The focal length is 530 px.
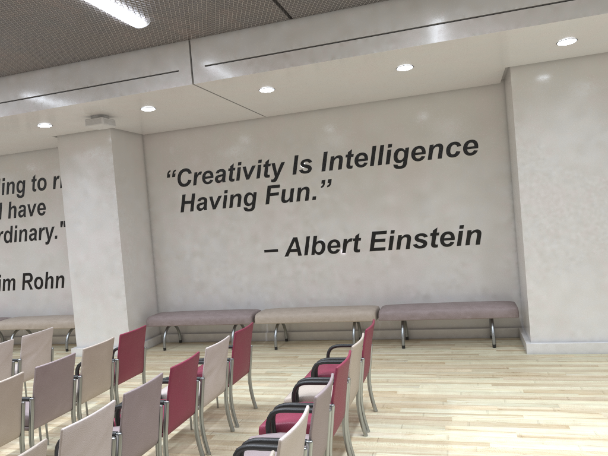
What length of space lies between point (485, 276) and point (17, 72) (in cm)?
672

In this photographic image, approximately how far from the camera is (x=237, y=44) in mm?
5774

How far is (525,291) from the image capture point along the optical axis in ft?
21.7

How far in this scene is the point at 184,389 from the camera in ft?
13.2

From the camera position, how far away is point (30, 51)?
590cm

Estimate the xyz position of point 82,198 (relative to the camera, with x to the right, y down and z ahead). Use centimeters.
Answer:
(-347, -47, 827)

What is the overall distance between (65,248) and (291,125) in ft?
15.5

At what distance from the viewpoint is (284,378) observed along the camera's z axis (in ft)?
20.6

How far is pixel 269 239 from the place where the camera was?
8308 mm

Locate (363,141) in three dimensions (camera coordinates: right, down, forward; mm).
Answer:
(878, -1291, 7823)

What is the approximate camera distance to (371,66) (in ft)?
19.2

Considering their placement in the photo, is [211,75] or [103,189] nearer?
[211,75]

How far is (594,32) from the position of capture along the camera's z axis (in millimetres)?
5294

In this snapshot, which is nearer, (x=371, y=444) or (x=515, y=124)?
(x=371, y=444)

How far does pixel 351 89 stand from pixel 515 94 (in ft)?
6.60

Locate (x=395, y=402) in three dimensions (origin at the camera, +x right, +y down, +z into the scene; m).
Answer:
(0.90, 1.72, 5.21)

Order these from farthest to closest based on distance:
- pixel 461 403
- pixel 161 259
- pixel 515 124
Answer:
pixel 161 259 > pixel 515 124 > pixel 461 403

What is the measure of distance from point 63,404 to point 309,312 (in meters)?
3.80

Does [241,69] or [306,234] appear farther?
[306,234]

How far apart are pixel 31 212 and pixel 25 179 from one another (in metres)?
0.62

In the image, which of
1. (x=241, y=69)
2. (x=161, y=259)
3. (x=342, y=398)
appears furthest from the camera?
(x=161, y=259)

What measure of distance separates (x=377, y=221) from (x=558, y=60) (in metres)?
3.12

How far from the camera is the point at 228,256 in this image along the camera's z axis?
28.0 feet
